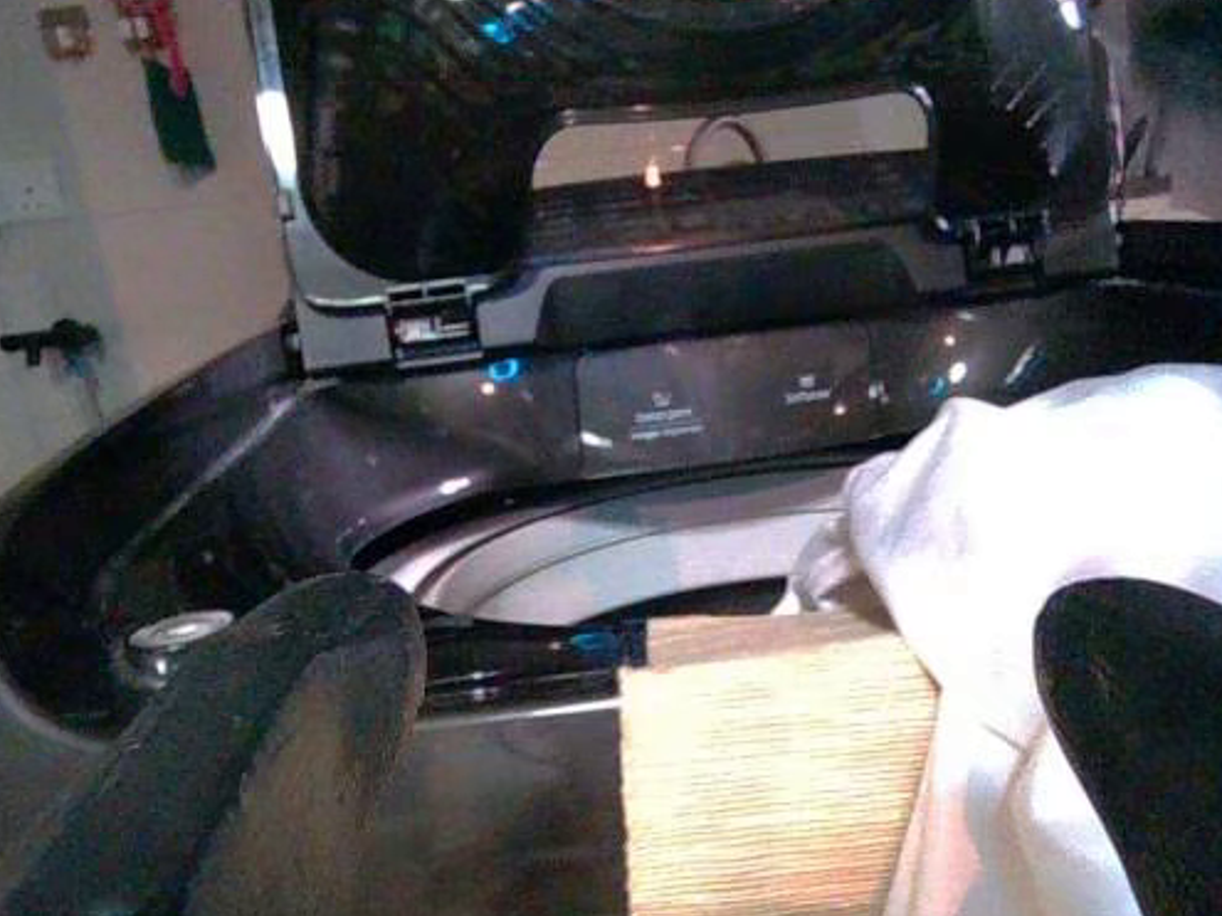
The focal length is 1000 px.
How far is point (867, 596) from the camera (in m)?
0.213
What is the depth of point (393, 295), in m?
0.528
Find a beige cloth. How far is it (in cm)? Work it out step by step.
Pixel: (776, 732)
Endpoints: (628, 861), (892, 861)
Apparent span = 892 − 628 = 264 px
Actual span ≈ 5.1 cm
Depth = focal length × actual span / apparent span = 1000 × 5.1 / 264 = 19.3 cm
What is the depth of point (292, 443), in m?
0.458
